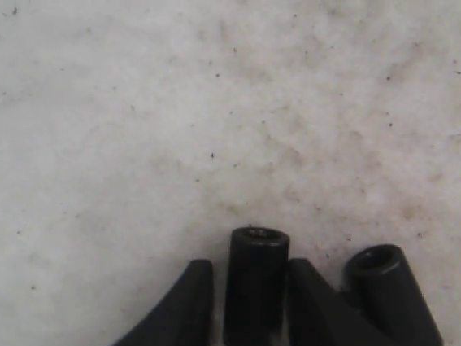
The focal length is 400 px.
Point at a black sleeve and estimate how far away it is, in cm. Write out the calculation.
Position in the image: (254, 309)
Edge pixels: (226, 289), (284, 294)
Size in pixels = √((284 − 226)² + (294 − 289)²) = 58 px
Real size ≈ 1.6 cm
Depth = focal length × real size ÷ size in pixels = 400 × 1.6 ÷ 58 = 11.0 cm
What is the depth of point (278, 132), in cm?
12.3
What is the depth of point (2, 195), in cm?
11.5
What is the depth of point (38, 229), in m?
0.117
